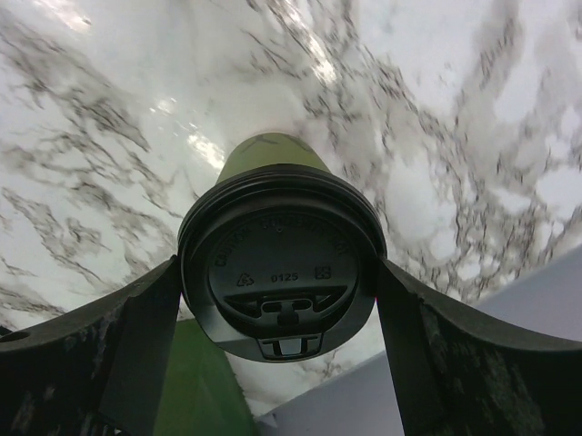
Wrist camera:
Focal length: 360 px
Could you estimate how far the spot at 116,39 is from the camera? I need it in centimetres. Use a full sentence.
The spot at 116,39 appears at a camera distance of 19.4 cm.
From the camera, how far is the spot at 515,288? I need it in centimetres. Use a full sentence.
The spot at 515,288 appears at a camera distance of 36.5 cm.
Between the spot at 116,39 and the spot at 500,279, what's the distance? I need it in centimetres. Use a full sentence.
In the real scene, the spot at 116,39 and the spot at 500,279 are separated by 35.7 cm, point to point.
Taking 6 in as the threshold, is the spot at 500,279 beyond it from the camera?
yes
